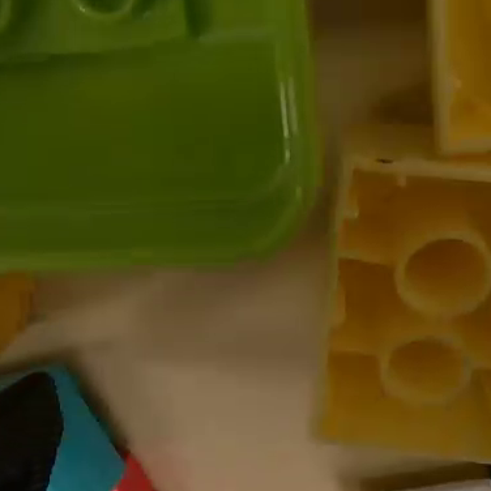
<question>Looking through the gripper camera, what's the vertical distance between the gripper's aim line and the yellow block seen at [447, 300], in centimetres? Use a full sentence.</question>
<answer>To bring the jaws onto the yellow block seen at [447, 300] vertically in the wrist view, the gripper should travel 3.2 centimeters up.</answer>
<question>Left or right of the claw is the yellow block seen at [447, 300]? Use a full sentence.</question>
<answer>From the hand's current position, the yellow block seen at [447, 300] is to the right.</answer>
<question>For this image, determine the depth of the yellow block seen at [447, 300]. I need it in centimetres. Use a full sentence.</question>
<answer>From where the picture was taken, the yellow block seen at [447, 300] is about 6.9 centimeters away.</answer>
